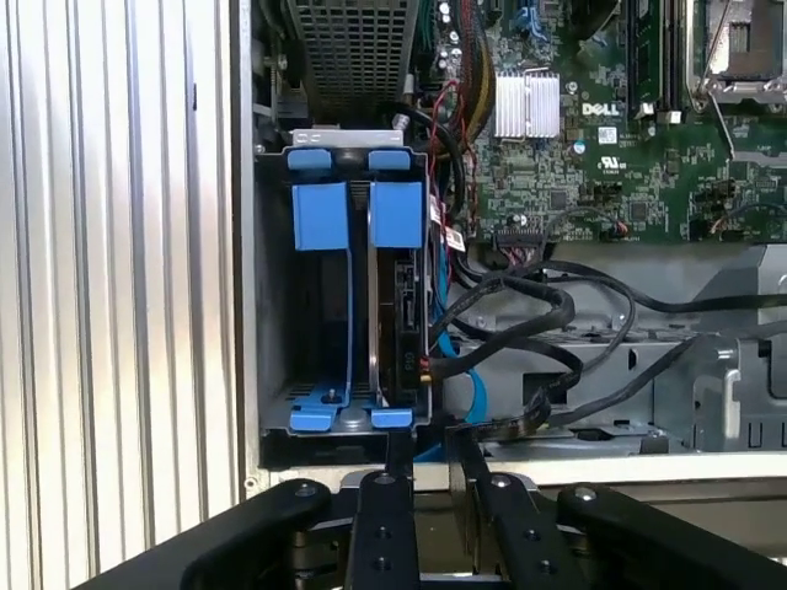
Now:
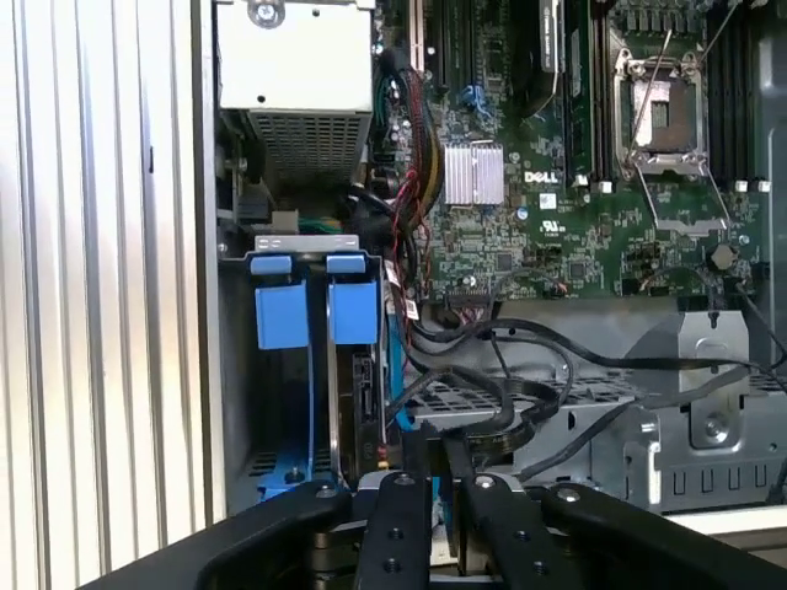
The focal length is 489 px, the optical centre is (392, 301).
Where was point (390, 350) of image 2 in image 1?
[434, 277]
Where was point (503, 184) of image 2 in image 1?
[559, 117]
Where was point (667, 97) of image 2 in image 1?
[748, 18]
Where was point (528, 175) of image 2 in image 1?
[586, 107]
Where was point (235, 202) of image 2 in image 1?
[274, 99]
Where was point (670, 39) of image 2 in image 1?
out of view
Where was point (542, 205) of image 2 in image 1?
[601, 140]
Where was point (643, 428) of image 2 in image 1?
[720, 355]
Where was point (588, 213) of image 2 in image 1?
[653, 148]
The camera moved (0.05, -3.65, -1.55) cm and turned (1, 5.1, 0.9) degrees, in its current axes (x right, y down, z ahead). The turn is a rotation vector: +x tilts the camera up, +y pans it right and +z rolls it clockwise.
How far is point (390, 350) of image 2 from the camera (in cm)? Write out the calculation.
In image 1: (434, 277)
Lens distortion: small
Corrected for the turn = (434, 277) rotated by (-1, -5.1, -0.9) degrees = (390, 285)
Disparity in y = 285 - 350 = -65 px
Pixels from centre = 285 - 301 = -16 px
Depth = (focal length × move down - pixels from centre × move ahead) / disparity = (489 × (-3.65) - (-16) × (-1.55)) / (-65) = (-1784.85 - 24.8) / (-65) = -1809.65 / (-65) = 27.8 cm
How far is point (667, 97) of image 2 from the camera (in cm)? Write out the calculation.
In image 1: (748, 18)
Lens distortion: small
Corrected for the turn = (748, 18) rotated by (-1, -5.1, -0.9) degrees = (678, 40)
Disparity in y = 40 - 97 = -57 px
Pixels from centre = 40 - 301 = -261 px
Depth = (focal length × move down - pixels from centre × move ahead) / disparity = (489 × (-3.65) - (-261) × (-1.55)) / (-57) = (-1784.85 - 404.55) / (-57) = -2189.4 / (-57) = 38.4 cm
